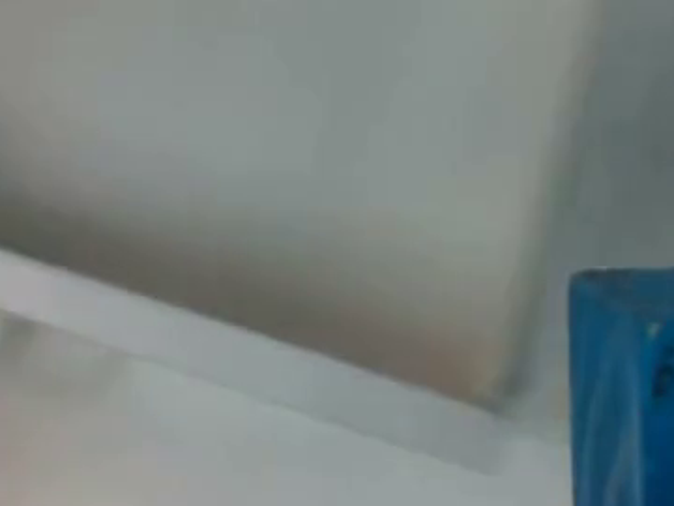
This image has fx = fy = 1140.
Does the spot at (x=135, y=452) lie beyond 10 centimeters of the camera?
yes
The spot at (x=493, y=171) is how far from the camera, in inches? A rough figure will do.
11 inches
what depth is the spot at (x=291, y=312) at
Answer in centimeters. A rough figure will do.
30 centimeters
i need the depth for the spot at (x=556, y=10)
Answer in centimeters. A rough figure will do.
29 centimeters
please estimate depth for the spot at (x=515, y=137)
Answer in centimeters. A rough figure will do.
29 centimeters
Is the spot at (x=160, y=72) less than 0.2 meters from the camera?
no
